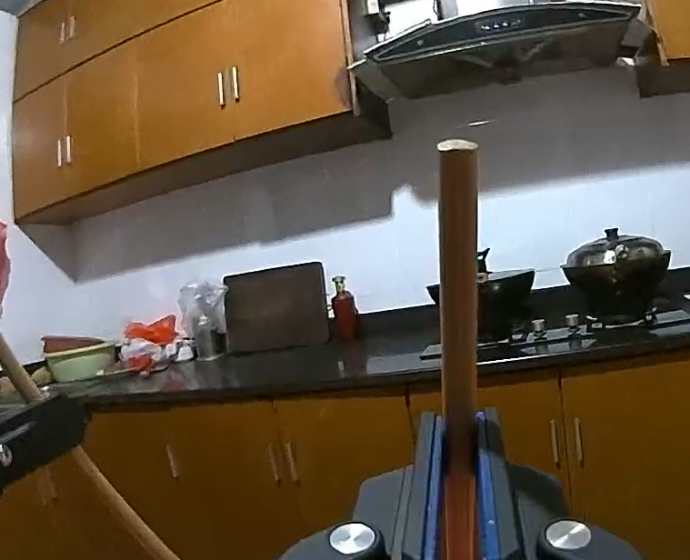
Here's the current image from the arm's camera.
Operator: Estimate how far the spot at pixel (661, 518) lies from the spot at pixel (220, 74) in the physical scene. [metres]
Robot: They're about 1.88m apart.
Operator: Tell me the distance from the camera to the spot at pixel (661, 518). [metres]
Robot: The spot at pixel (661, 518) sits about 1.18m away.
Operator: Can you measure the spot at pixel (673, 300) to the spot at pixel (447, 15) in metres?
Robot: ~1.13m
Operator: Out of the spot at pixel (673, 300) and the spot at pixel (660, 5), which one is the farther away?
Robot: I think the spot at pixel (673, 300).
